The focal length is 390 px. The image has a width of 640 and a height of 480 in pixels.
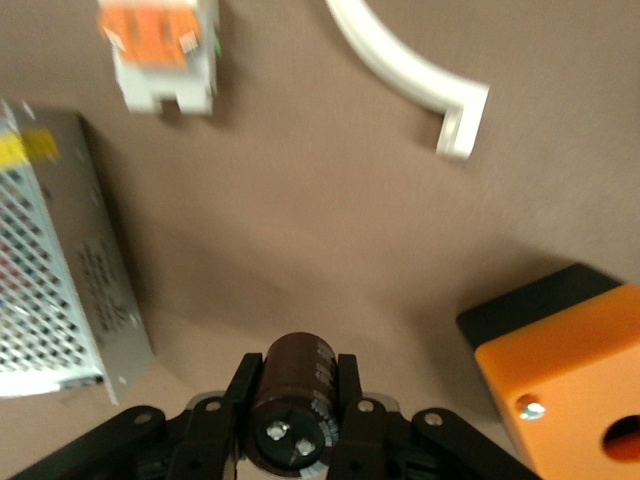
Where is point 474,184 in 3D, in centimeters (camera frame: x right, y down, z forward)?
(6.9, -2.7, 17.6)

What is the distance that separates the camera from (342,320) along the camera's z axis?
0.643ft

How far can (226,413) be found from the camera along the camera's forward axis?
0.11 metres

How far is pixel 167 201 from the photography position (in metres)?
0.18

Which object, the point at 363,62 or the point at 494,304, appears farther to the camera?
the point at 494,304

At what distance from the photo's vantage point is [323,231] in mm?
183

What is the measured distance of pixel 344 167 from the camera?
17.5 cm

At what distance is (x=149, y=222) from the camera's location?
0.18m

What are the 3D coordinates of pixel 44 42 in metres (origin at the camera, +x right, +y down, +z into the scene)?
(-0.118, -0.086, 0.163)

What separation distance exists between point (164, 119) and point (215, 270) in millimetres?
73

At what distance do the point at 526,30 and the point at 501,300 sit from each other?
0.391 ft

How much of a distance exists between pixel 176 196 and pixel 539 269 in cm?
17.7

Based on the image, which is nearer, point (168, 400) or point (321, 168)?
point (321, 168)

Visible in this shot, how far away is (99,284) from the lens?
16.7 centimetres

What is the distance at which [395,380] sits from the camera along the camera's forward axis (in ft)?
0.67

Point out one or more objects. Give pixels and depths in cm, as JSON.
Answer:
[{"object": "capacitor", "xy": [295, 395], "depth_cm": 11.7}]

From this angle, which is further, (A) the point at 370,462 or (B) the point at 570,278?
(B) the point at 570,278

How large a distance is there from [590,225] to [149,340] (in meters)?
0.22
